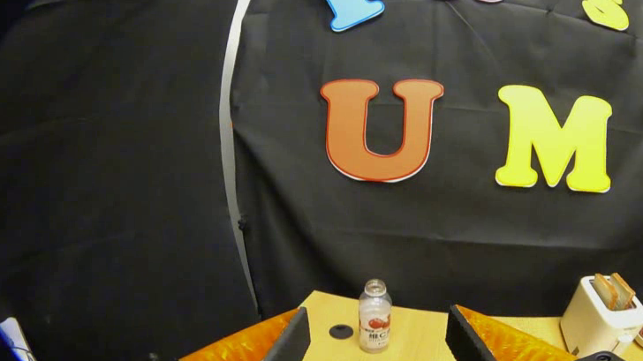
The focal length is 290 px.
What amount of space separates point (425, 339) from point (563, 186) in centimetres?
52.9

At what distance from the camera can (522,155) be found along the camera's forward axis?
53.2 cm

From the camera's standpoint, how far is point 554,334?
0.363m

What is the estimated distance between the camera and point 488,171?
1.869 feet

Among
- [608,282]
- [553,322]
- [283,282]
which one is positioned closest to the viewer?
[608,282]

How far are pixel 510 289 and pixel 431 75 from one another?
0.662 m

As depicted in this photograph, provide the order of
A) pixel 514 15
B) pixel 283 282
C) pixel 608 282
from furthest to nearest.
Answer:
pixel 283 282 → pixel 514 15 → pixel 608 282

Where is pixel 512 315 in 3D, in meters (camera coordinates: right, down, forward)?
(0.506, 0.428, 0.559)

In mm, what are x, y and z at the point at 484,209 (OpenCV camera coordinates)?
(381, 76, 582)

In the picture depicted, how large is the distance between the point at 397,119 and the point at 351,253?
408 mm

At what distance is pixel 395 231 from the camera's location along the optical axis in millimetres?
671

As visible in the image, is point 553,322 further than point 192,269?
No

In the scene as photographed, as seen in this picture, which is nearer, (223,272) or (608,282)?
(608,282)

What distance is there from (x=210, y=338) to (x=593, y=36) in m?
1.515

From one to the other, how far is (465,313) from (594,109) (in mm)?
724

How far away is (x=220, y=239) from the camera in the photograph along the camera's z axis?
77.7 cm

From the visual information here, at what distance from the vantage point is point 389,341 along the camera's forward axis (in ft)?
1.609

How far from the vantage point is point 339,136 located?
0.704 m

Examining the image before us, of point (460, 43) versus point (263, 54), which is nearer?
point (460, 43)

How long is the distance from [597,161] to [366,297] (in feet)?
2.171

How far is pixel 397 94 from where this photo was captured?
0.636m

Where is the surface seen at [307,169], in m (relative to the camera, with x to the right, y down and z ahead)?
(-0.037, -0.032, 0.742)

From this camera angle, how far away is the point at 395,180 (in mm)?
660
